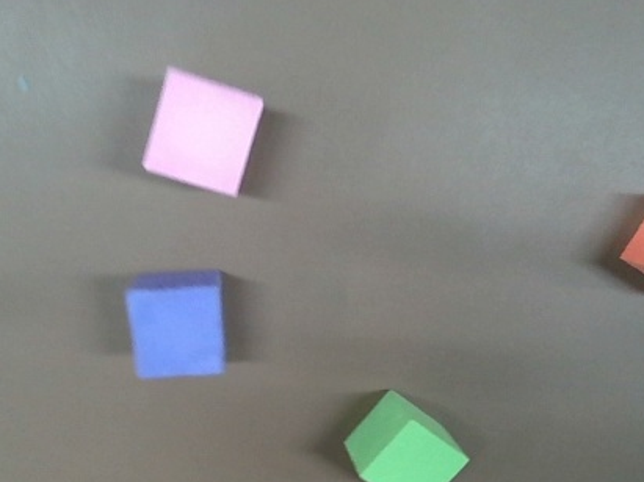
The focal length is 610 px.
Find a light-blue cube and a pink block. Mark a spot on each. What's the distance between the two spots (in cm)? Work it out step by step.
Light-blue cube: pixel (174, 307), depth ≈ 40.2 cm
Pink block: pixel (206, 119), depth ≈ 37.6 cm
Gap in the image plane ≈ 11.9 cm
Depth gap = 40.2 - 37.6 = 2.6 cm
Distance = √(gap in the image plane² + depth gap²) = √(11.9² + 2.6²) = 12.2 cm
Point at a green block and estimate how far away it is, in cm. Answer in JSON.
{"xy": [401, 451], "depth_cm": 44.9}
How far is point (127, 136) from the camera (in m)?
0.431
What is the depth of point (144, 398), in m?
0.484
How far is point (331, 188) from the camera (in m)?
0.454
